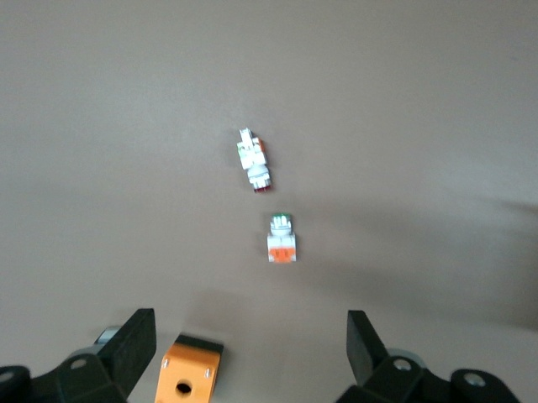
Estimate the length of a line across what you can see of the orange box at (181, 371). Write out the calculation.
Real size ≈ 7.4 cm
Opposite edges: (160, 366), (215, 379)
Size in the image = √((215 - 160)² + (379 - 366)²) = 57 px
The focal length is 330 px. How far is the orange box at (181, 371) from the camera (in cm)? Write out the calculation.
Depth = focal length × real size / size in the image = 330 × 7.4 / 57 = 42.8 cm
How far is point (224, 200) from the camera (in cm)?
46.2
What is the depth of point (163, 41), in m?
0.441
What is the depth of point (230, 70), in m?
0.441
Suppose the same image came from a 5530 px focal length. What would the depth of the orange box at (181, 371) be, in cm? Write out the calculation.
Depth = focal length × real size / size in the image = 5530 × 7.4 / 57 = 717.9 cm
